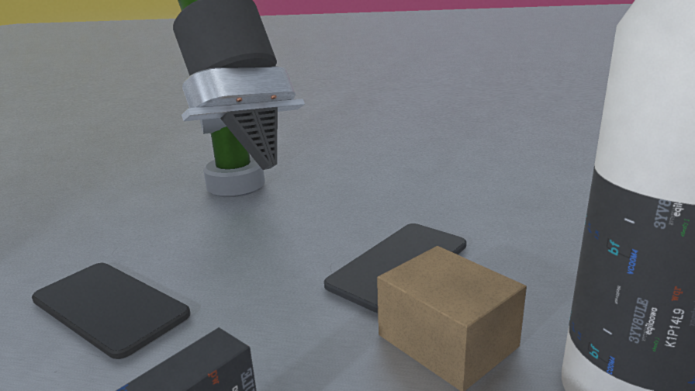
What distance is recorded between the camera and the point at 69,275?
505 mm

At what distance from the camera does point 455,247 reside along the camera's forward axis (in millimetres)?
506

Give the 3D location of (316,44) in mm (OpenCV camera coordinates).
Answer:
(-141, -693, 2304)

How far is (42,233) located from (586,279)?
58.5 cm

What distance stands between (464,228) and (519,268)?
0.094m

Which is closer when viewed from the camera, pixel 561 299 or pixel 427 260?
pixel 427 260

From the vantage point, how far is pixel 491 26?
2.741 metres

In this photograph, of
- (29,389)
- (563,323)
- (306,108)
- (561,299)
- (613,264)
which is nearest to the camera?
(613,264)

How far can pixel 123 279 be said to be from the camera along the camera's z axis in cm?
47.7

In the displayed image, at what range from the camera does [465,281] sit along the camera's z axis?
36.6 cm

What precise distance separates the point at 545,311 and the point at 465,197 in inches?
9.54

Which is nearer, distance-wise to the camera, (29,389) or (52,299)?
(29,389)

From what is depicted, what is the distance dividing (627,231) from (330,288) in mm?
259

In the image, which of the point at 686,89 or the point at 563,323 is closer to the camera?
the point at 686,89

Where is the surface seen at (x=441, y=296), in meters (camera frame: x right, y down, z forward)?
(0.066, 0.071, 0.349)

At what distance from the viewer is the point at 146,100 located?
129.4 centimetres

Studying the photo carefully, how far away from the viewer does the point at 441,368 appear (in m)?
0.349

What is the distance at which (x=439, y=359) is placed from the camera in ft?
1.144

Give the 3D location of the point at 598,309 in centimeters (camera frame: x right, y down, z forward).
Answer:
(14.6, 6.6, 29.2)

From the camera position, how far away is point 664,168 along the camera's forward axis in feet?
0.792

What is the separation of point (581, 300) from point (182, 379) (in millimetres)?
236

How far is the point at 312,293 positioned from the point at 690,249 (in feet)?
0.975

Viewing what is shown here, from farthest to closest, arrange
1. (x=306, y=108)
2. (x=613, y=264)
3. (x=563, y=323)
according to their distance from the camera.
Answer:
(x=306, y=108), (x=563, y=323), (x=613, y=264)
